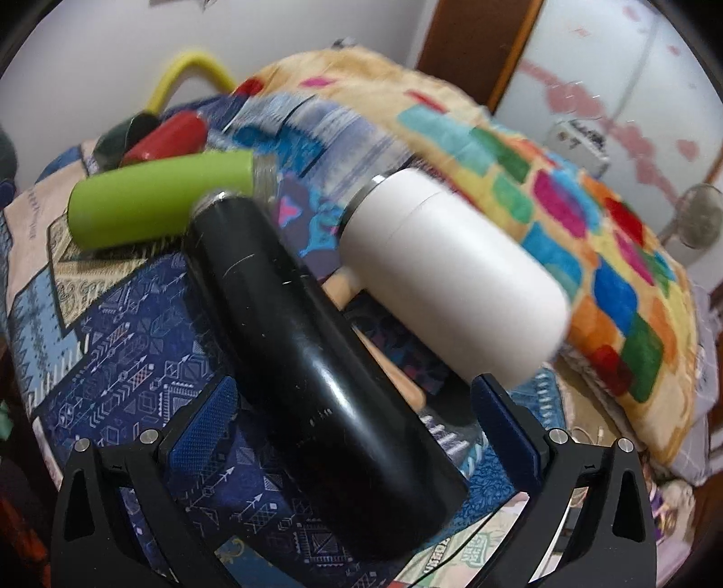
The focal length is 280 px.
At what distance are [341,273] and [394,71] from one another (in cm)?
77.1

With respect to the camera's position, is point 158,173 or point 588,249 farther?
point 588,249

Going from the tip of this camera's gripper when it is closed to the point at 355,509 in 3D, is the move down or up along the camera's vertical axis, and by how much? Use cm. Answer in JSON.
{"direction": "down", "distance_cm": 4.3}

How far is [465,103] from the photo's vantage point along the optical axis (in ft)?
2.256

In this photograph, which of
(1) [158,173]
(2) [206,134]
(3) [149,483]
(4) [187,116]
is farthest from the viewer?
(2) [206,134]

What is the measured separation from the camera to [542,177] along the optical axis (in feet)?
1.453

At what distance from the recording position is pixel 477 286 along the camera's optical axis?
11.4 cm

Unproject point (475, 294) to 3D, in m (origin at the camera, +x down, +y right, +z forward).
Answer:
(-0.002, 0.053, 0.114)

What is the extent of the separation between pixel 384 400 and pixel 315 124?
434mm

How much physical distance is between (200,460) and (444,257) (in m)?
0.128

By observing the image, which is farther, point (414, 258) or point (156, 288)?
point (156, 288)

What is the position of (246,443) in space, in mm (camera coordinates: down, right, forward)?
(75, -56, 126)

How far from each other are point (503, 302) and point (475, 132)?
0.482 meters

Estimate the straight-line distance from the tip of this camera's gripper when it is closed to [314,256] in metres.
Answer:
0.107

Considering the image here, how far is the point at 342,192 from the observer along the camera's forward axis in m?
0.398

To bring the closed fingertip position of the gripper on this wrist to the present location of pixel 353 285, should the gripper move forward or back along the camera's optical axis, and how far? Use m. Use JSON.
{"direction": "forward", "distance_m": 0.020}

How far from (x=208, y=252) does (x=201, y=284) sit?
0.015 metres

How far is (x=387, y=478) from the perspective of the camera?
85 mm

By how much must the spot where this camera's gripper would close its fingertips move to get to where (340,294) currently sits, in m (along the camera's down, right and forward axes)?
(-0.040, -0.008, 0.021)

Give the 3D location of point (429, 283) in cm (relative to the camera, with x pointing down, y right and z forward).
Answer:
(-0.7, 3.4, 12.1)

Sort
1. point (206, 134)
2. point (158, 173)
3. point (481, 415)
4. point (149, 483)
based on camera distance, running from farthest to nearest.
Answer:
point (206, 134), point (158, 173), point (481, 415), point (149, 483)

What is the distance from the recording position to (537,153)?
501 mm

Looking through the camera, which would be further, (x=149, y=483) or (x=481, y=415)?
(x=481, y=415)

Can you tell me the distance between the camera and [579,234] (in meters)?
0.403

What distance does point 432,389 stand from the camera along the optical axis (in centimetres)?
16.0

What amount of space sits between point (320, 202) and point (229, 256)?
15.1cm

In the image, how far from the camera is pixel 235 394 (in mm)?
107
